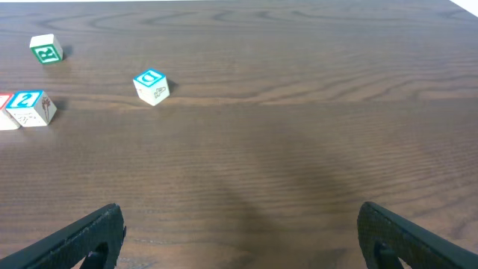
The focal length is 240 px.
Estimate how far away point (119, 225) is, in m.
0.093
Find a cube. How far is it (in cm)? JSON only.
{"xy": [150, 82], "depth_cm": 29.5}
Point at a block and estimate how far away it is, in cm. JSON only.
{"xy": [30, 107], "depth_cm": 26.3}
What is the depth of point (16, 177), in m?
0.241
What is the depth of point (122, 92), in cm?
32.8
